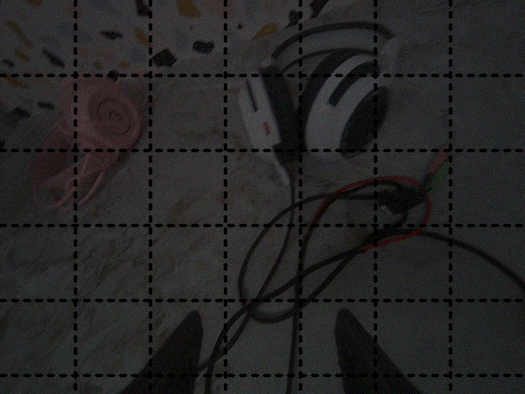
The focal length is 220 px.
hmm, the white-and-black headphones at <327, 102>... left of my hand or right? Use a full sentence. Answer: Horizontally, the white-and-black headphones at <327, 102> are offset from the gripper to the right.
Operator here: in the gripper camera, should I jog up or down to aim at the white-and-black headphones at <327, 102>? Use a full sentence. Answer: In this camera frame, the fingers aim at the white-and-black headphones at <327, 102> once they move up.
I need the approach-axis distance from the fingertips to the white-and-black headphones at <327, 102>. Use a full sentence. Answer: The approach-axis offset between the TCP and the white-and-black headphones at <327, 102> is 13.9 cm.
